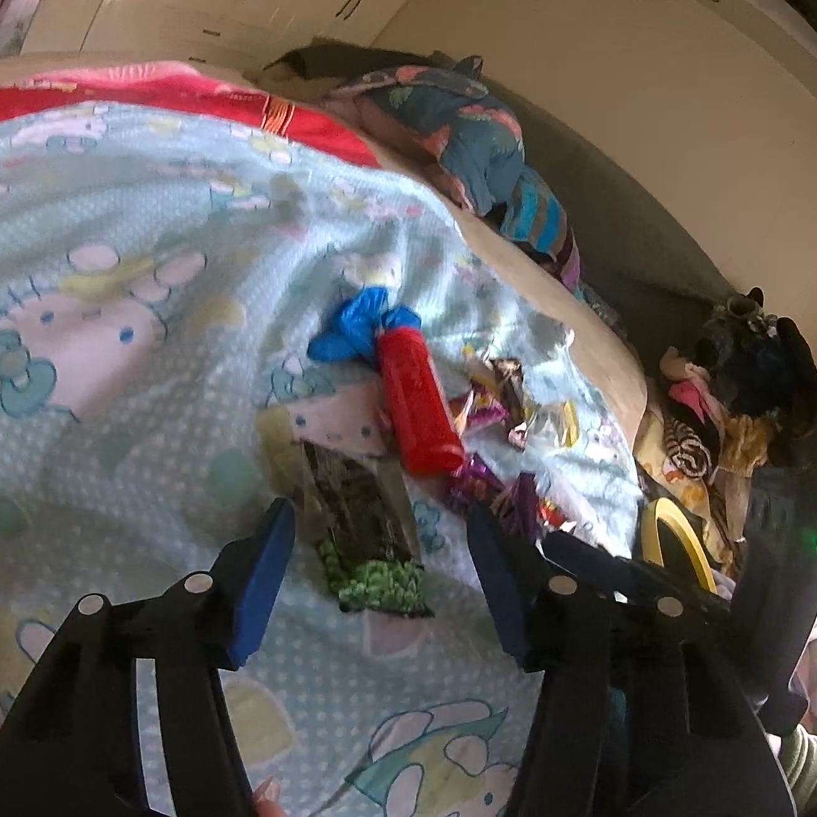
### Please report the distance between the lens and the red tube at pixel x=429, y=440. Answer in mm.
188

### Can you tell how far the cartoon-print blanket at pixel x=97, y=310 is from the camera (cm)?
13.9

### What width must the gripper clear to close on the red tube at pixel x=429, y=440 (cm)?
2.9

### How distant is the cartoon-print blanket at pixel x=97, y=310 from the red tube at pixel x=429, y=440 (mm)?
174

